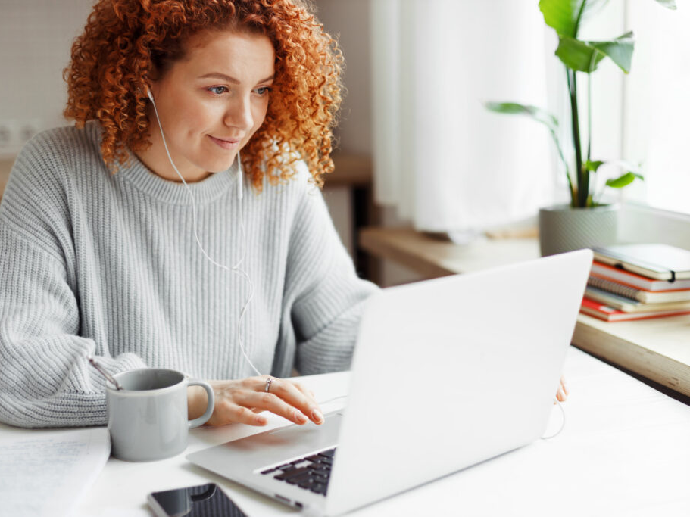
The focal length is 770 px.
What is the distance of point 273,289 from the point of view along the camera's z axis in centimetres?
135

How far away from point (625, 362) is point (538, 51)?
3.02ft

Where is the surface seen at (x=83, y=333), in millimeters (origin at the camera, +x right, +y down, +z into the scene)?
(-403, 116, 1195)

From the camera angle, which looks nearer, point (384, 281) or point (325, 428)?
point (325, 428)

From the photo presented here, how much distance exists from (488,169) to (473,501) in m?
1.23

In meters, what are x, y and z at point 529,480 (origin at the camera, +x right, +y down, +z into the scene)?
(0.19, 0.22, 0.77)

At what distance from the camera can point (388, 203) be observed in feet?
7.46

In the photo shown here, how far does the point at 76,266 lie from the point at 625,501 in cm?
84

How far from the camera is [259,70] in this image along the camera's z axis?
1.15 metres

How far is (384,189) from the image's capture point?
7.49ft

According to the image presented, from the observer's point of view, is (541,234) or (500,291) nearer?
(500,291)

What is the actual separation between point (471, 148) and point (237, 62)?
0.91 m

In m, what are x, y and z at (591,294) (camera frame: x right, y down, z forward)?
(0.44, 0.06, 1.36)

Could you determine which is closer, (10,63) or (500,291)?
(500,291)

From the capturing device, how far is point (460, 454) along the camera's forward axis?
0.77 metres

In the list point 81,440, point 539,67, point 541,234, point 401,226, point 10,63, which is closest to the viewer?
point 81,440

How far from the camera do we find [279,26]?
1159 mm

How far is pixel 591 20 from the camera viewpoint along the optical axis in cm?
175

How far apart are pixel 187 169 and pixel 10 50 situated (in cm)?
208

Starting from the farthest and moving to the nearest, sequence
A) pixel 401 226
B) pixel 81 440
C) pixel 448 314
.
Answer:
pixel 401 226
pixel 81 440
pixel 448 314

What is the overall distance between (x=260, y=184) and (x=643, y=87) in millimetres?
873

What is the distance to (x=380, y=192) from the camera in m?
2.30

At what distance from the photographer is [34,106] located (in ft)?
9.87
